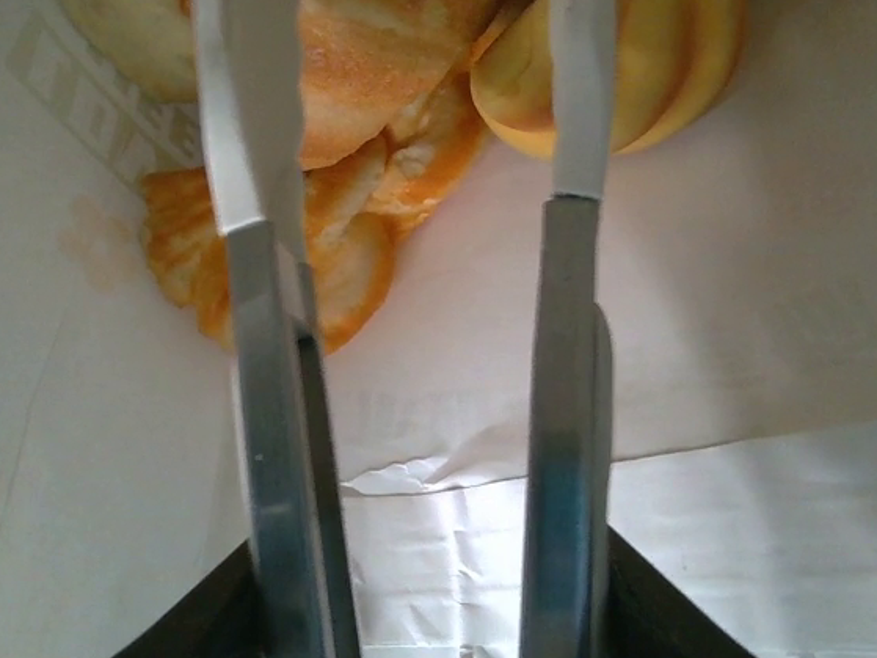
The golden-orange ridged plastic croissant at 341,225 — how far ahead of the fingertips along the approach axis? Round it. It's 4 in.
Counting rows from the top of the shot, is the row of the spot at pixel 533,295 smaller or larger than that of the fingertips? The row number is smaller for the spot at pixel 533,295.
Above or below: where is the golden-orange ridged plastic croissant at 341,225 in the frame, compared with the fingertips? The golden-orange ridged plastic croissant at 341,225 appears above the fingertips in the frame.
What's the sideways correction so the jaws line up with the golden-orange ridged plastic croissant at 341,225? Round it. From here, 1 in left.
